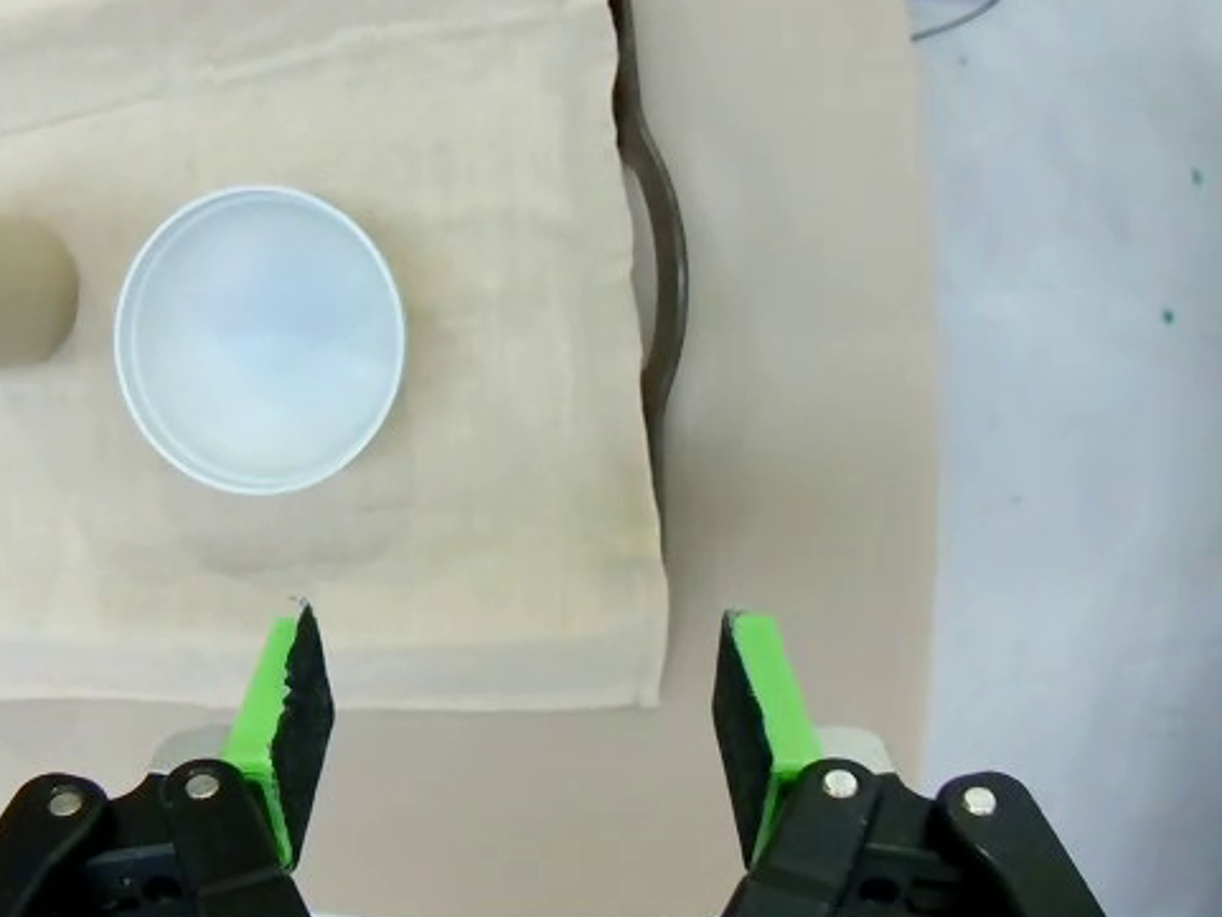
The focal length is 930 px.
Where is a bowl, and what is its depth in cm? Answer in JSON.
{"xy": [260, 339], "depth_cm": 37.4}
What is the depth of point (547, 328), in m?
0.369
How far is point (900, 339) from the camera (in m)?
0.347
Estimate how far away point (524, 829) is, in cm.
39.4
